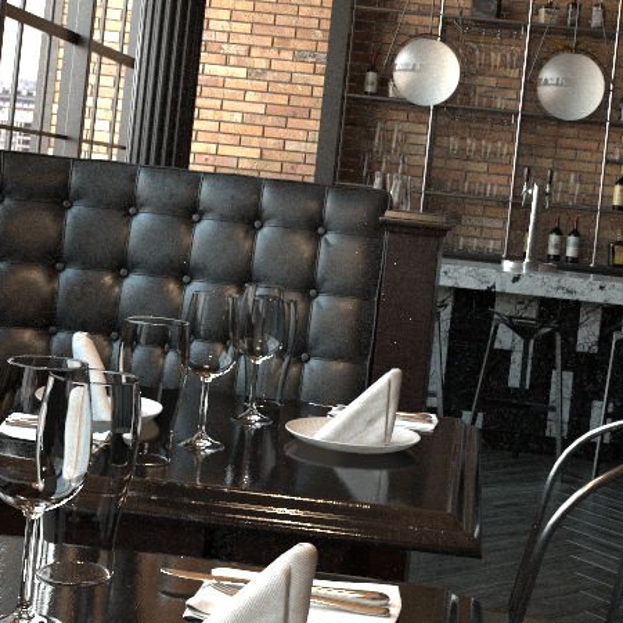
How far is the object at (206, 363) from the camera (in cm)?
196.1
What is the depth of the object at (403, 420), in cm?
236.7
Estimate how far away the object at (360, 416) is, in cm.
211.0
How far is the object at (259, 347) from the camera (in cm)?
222.0
